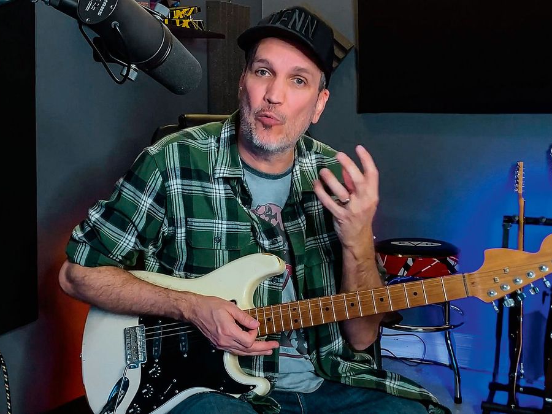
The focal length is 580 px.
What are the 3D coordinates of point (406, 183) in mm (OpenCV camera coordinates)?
(704, -125, 3101)

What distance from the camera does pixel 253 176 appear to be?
154 centimetres

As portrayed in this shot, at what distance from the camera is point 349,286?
1422mm

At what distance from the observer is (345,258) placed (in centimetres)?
140

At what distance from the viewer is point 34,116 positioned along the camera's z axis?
1.90 metres

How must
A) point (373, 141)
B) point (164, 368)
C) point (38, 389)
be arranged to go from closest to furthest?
point (164, 368) → point (38, 389) → point (373, 141)

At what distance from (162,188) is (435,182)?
1958 millimetres

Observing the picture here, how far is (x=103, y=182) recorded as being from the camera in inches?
91.9

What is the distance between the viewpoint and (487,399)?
252 cm

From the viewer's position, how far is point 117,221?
4.52 feet

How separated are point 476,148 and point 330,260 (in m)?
1.71

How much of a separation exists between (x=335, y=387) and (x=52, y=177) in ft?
4.16

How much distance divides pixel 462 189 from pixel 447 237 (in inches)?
10.4

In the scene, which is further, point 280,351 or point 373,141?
point 373,141

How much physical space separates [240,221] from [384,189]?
1.84m

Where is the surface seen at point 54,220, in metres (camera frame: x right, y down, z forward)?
(-0.81, 0.05, 2.08)

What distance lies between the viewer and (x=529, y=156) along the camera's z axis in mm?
2827

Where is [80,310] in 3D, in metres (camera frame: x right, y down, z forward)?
(-0.77, 0.41, 2.26)

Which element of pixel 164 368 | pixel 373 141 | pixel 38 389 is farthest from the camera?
pixel 373 141

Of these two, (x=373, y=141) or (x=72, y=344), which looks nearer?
(x=72, y=344)

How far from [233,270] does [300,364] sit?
28 cm

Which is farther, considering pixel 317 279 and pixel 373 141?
pixel 373 141

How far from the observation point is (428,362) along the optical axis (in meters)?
3.05
